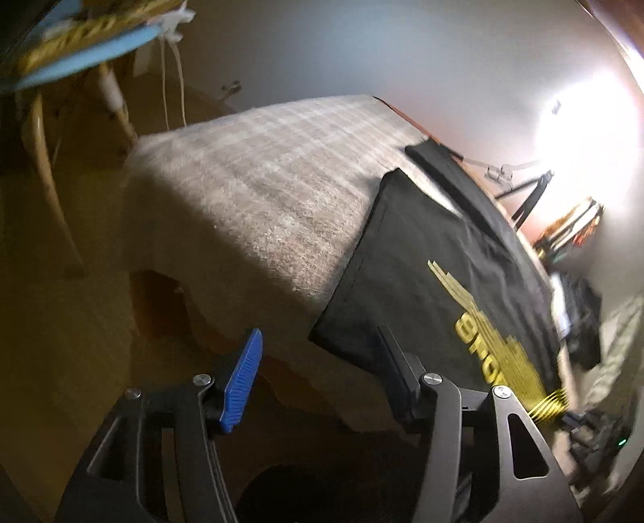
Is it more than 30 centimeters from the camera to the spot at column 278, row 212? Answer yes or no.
No
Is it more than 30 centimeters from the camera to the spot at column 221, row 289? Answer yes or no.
No
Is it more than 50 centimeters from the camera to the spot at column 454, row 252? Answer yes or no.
No
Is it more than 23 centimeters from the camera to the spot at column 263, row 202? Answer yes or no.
No
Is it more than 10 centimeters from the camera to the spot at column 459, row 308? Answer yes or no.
Yes
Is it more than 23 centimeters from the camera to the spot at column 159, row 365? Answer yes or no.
Yes
